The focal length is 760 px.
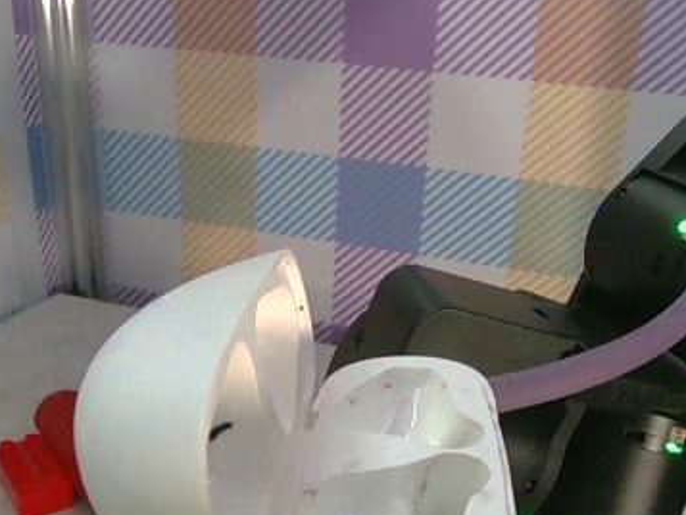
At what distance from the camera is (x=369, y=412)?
0.081m

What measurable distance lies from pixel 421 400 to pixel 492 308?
0.422ft

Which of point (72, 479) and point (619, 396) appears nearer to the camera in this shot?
point (619, 396)

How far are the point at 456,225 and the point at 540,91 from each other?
147 mm

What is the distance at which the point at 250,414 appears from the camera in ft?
0.224

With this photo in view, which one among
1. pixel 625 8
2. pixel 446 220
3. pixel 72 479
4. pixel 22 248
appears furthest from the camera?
pixel 22 248

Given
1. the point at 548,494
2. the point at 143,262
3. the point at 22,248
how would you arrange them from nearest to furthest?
the point at 548,494 < the point at 22,248 < the point at 143,262

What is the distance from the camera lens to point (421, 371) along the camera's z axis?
0.289ft

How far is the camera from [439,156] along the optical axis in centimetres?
71.3

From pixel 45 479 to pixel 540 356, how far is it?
1.244 feet

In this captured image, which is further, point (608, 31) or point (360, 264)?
point (360, 264)

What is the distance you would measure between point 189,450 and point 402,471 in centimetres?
2.2

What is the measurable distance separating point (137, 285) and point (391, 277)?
2.274 ft

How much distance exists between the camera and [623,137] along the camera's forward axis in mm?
652

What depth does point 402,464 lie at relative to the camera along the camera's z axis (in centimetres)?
6.8

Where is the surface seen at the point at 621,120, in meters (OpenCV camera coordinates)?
(0.244, -0.120, 0.648)

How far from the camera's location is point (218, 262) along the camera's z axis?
828mm

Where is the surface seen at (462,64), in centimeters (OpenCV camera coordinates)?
(10.8, -17.3, 68.2)

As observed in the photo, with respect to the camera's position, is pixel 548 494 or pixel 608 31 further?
pixel 608 31

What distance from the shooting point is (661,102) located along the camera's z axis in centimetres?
63.4

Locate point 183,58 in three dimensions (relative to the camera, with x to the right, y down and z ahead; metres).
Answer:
(-0.156, -0.196, 0.772)

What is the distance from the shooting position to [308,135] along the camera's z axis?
0.751 m

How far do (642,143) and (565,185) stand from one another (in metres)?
0.075
